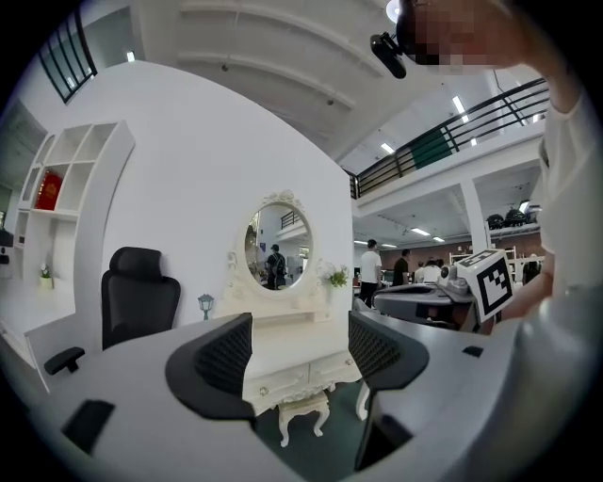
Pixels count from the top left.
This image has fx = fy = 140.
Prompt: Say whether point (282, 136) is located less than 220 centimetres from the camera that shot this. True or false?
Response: true

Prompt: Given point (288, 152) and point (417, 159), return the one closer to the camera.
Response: point (288, 152)

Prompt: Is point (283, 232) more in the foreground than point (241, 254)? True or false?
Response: false

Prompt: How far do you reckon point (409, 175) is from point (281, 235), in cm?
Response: 310.0

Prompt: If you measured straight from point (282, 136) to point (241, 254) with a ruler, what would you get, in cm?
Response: 105.2

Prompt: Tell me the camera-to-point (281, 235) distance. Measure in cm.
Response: 99.1

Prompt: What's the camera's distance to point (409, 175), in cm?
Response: 242.9

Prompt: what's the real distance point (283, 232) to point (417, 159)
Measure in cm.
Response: 342.5

